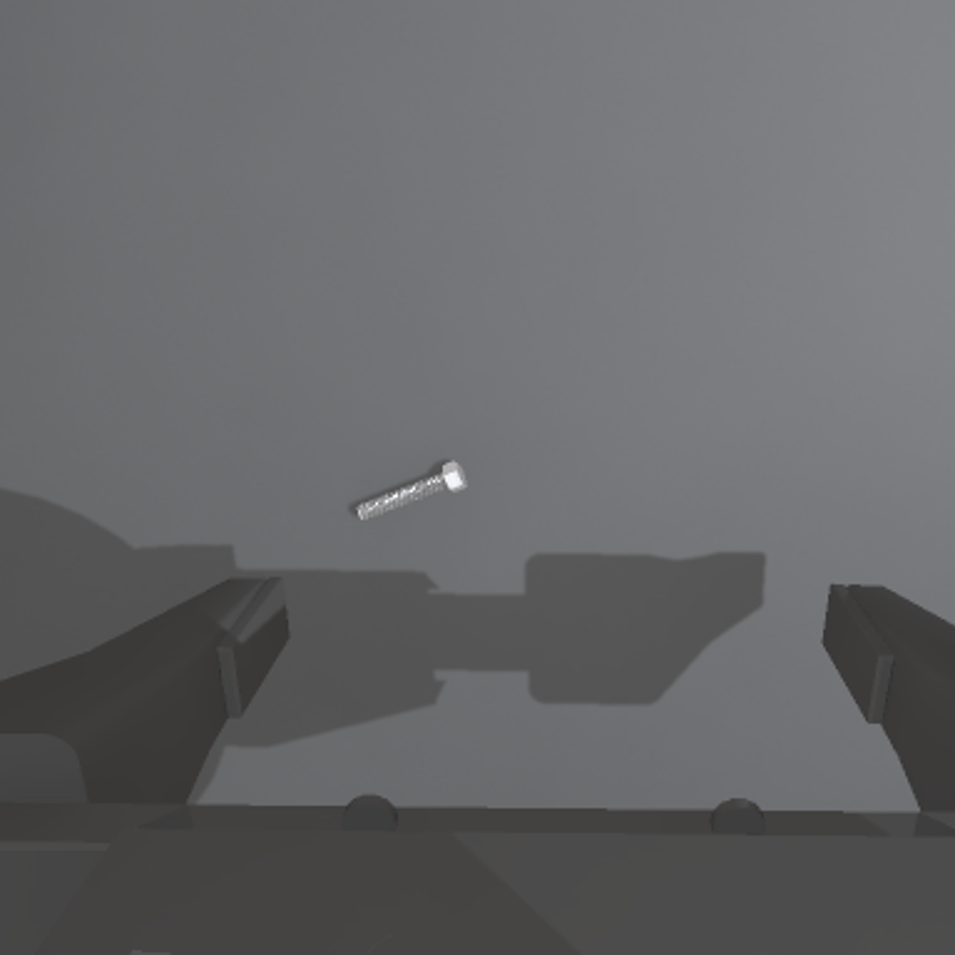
TCP lateral offset to the bolt at (416, 491): left: 1.0 inches
Wrist image vertical direction from the gripper's centerline for the bolt at (416, 491): up
horizontal and vertical TCP correction for the spot at (324, 80): left: 1.4 inches, up: 3.2 inches
